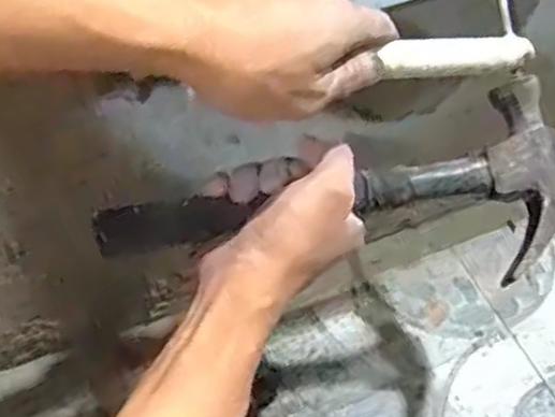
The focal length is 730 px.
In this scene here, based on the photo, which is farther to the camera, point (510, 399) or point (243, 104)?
point (510, 399)

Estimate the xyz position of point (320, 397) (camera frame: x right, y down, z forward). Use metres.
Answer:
(0.034, 0.148, 0.581)

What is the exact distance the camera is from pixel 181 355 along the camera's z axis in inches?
14.85

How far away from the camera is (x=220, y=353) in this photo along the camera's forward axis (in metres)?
0.377

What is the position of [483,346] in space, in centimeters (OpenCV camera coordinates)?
(16.7, 11.2, 60.4)

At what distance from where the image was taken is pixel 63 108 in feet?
1.422

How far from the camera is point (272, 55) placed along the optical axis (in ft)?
1.114

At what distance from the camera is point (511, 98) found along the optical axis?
0.460m

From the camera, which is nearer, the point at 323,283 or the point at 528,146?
the point at 528,146

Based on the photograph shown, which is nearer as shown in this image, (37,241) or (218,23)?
(218,23)

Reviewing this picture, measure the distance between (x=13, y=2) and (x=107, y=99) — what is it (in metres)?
0.157

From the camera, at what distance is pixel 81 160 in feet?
1.532

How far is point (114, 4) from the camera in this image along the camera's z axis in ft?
0.995

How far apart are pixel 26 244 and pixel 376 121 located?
269mm

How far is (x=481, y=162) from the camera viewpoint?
1.472 feet

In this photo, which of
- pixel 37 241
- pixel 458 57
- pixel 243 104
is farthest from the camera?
pixel 37 241

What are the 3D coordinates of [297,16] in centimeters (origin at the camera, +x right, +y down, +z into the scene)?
(1.0, -9.2, 35.2)

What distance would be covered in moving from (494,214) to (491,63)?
0.250 m

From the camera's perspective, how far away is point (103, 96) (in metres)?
0.437

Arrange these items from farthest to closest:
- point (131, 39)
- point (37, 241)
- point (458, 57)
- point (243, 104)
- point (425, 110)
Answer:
point (425, 110) > point (37, 241) > point (458, 57) > point (243, 104) > point (131, 39)

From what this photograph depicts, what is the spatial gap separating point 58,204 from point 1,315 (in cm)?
11.8

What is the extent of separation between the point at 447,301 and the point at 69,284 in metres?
0.313

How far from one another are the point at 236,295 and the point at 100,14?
16.4 cm
